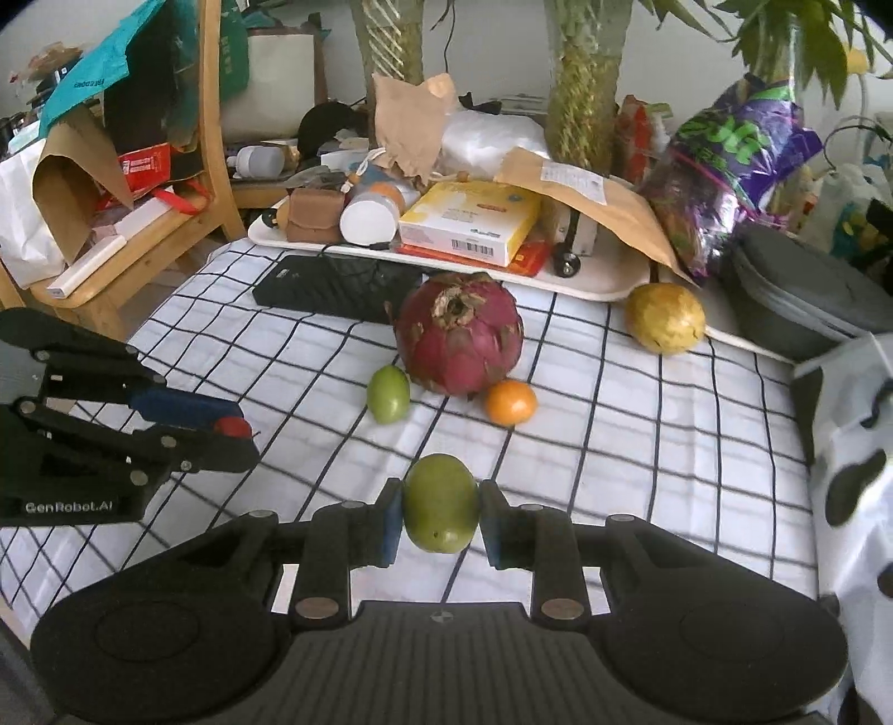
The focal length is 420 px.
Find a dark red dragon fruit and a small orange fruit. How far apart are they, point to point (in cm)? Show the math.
Dark red dragon fruit: at (460, 328), depth ≈ 22.4 cm
Small orange fruit: at (509, 404), depth ≈ 24.3 cm
Gap in the image plane ≈ 5.1 cm
Depth gap = 24.3 - 22.4 = 1.9 cm
Distance = √(gap in the image plane² + depth gap²) = √(5.1² + 1.9²) = 5.4 cm
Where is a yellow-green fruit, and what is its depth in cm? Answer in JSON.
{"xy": [665, 315], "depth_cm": 26.0}
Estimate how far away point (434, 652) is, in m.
0.046
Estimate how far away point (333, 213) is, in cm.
37.0
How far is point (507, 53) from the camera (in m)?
0.700
